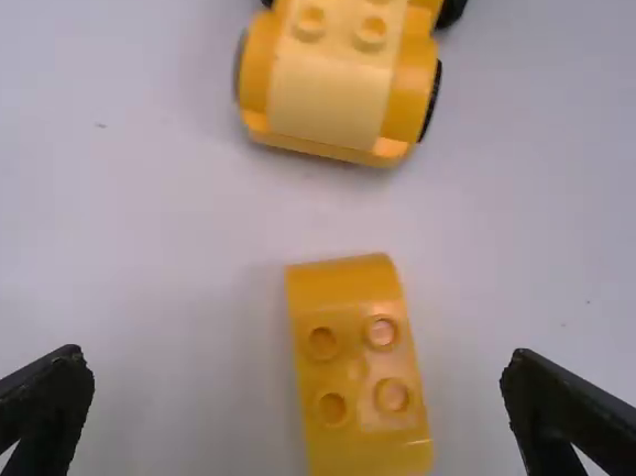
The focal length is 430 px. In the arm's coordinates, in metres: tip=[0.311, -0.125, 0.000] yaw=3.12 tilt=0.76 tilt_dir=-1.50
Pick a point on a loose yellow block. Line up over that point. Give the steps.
Loose yellow block: pixel (358, 365)
Going straight down, the gripper lands at: (301, 369)
Error right in the image ≈ 0.015 m
Error up in the image ≈ 0.001 m
Image right, in the arm's axes = (cos(yaw), sin(yaw)) = (cos(3.12), sin(3.12)) = (-1.000, 0.022)
Image up, in the arm's axes = (-sin(yaw), cos(yaw)) = (-0.022, -1.000)
Move = error right × image right + error up × image up = 0.015 × (-1.000, 0.022) + 0.001 × (-0.022, -1.000) = (-0.015, -0.001) m
Goal = tip + move = (0.311, -0.125) + (-0.015, -0.001) = (0.296, -0.126) m
Distance to move = √((-0.015)² + (-0.001)²) = 0.015 m
Lined up before moving (within 0.02 m)? 0.015 < 0.02, so yes
